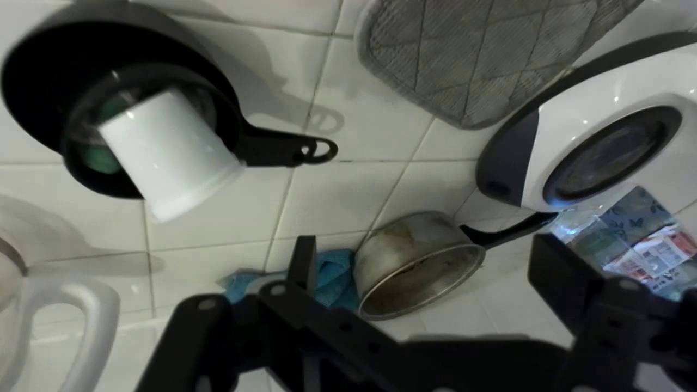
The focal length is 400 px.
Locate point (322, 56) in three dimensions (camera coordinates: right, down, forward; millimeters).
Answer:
(-19, -93, 262)

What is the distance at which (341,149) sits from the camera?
1.108ft

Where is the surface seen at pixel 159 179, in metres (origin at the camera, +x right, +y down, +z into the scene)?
(-0.081, -0.008, 0.169)

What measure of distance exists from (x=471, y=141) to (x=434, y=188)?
67mm

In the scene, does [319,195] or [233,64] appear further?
[319,195]

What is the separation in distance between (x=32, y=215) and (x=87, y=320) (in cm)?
8.4

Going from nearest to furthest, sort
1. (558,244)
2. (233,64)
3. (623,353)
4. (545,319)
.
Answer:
(623,353)
(558,244)
(233,64)
(545,319)

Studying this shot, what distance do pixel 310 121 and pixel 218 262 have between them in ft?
0.599

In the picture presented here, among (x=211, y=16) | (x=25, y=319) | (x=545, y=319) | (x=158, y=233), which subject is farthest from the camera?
(x=545, y=319)

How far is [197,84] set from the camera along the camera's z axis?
0.582 ft

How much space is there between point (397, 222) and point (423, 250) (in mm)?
46

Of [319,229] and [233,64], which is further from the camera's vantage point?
[319,229]

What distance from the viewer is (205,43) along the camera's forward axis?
0.233m

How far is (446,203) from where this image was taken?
1.512 feet

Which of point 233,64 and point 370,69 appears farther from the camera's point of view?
point 370,69

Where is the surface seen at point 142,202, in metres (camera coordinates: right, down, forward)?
(-0.160, 0.003, 0.308)

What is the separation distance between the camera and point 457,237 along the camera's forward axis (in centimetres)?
44.3

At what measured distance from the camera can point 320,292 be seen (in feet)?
1.464

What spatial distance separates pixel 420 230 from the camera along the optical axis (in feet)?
1.431

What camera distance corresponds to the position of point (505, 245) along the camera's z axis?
0.605 m

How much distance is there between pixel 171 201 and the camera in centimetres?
17.2

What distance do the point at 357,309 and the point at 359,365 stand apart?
0.420 metres

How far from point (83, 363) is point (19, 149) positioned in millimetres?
148
